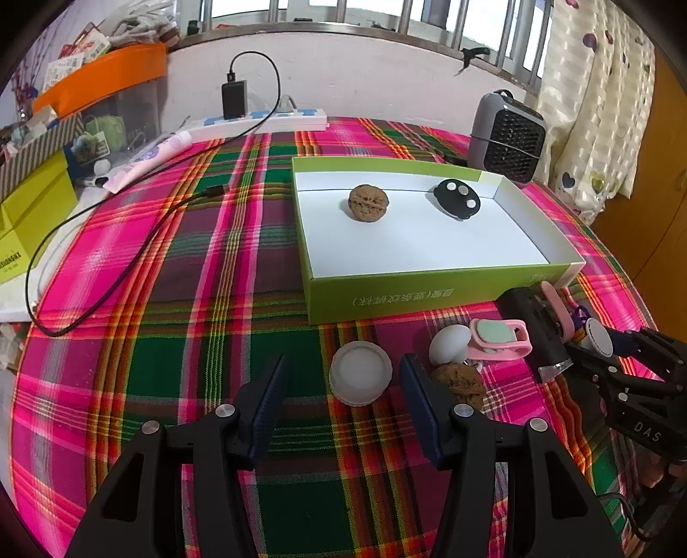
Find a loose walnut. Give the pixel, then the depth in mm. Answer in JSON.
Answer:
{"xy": [460, 383], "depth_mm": 104}

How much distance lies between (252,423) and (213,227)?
6.59 inches

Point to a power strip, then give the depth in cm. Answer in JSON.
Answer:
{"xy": [270, 124], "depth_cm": 34.2}

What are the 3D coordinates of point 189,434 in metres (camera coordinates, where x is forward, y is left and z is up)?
(0.064, 0.048, -0.045)

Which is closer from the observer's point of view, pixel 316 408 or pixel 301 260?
pixel 316 408

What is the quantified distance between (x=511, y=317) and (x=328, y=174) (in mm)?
187

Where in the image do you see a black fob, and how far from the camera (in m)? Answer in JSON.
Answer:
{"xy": [457, 200], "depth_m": 0.218}

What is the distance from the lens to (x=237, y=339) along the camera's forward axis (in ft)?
0.43

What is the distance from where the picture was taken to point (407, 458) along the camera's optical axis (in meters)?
0.10

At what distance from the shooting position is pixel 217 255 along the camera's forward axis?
0.17m

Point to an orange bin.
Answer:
(103, 77)

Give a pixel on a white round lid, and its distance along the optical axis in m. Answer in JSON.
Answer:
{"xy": [361, 379], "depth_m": 0.108}

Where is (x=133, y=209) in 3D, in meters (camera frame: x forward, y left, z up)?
(0.199, 0.217, 0.085)

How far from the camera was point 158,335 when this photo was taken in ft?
0.41

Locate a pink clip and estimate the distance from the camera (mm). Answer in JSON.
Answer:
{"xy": [500, 339], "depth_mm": 121}

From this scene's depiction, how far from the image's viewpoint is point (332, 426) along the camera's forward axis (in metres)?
0.11

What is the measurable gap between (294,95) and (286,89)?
0.074ft

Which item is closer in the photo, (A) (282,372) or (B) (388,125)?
(A) (282,372)

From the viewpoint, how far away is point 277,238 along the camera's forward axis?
184 millimetres

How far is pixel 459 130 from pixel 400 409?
2.262ft

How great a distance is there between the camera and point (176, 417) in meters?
0.10

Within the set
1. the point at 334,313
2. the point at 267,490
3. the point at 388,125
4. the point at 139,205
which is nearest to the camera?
the point at 267,490

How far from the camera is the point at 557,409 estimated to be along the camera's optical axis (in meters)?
0.11
